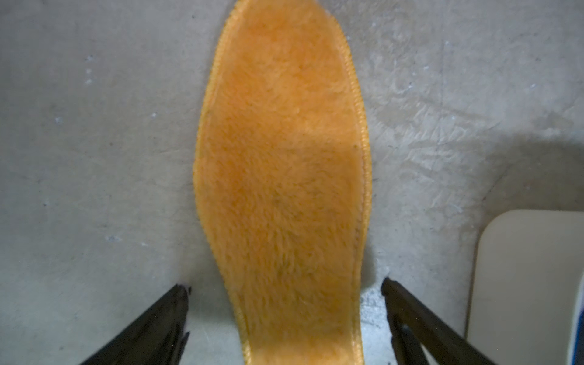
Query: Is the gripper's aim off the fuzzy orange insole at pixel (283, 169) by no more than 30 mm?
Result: No.
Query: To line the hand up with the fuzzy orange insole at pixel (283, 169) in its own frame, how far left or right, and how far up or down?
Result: 3 mm left / 52 mm up.
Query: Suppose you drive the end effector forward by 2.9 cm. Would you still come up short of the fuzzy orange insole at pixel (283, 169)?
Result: No.
